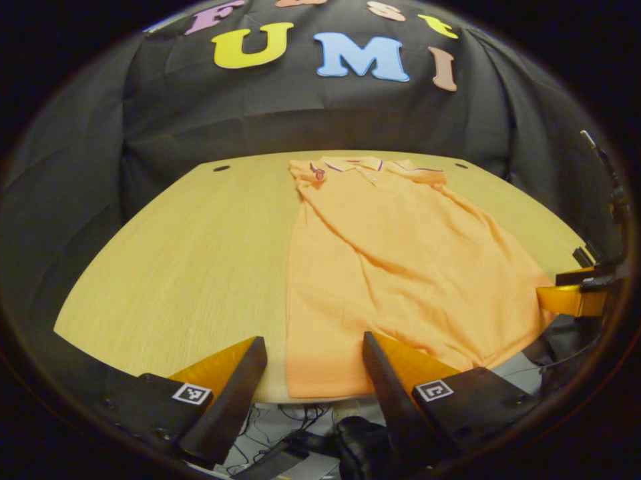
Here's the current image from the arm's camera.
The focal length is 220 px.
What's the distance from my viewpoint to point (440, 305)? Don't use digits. Eighteen centimetres
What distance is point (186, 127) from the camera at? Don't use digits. Sixty-five centimetres
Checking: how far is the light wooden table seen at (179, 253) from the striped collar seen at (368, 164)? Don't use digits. Fifty-three centimetres
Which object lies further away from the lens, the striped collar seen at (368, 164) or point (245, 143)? Point (245, 143)
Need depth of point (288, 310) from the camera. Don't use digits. Nineteen centimetres
